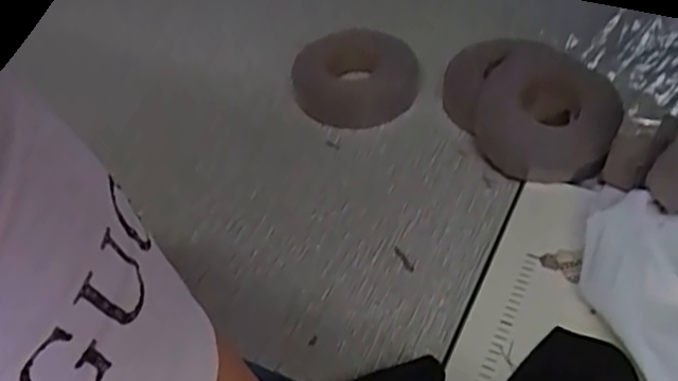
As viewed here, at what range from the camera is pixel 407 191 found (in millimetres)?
460

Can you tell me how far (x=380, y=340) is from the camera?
1.273ft

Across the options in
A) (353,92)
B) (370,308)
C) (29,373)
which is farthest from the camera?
(353,92)

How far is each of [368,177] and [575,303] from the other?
0.159m

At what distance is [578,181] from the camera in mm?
450

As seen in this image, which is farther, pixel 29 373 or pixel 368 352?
pixel 368 352

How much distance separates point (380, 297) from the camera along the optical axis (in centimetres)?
41.2

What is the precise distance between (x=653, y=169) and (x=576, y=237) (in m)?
0.060

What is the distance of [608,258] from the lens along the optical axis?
1.347ft

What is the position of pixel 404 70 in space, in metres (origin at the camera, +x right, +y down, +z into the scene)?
(0.048, -0.089, 0.522)

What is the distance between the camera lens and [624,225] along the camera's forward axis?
0.404 meters

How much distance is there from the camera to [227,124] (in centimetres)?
52.8

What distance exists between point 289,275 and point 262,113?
6.01 inches

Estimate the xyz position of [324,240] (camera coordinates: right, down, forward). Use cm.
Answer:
(-0.9, 3.2, 44.7)

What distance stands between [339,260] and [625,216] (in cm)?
16.9

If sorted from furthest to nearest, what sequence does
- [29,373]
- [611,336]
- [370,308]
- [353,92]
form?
1. [353,92]
2. [370,308]
3. [611,336]
4. [29,373]

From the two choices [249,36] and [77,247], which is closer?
[77,247]

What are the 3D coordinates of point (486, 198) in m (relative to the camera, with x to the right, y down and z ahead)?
(0.093, 0.005, 0.446)

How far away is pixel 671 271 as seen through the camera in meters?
0.385

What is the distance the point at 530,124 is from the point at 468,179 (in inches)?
2.08

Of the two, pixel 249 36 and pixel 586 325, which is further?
pixel 249 36

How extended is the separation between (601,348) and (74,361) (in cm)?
27.3

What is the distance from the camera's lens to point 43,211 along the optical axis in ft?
0.612
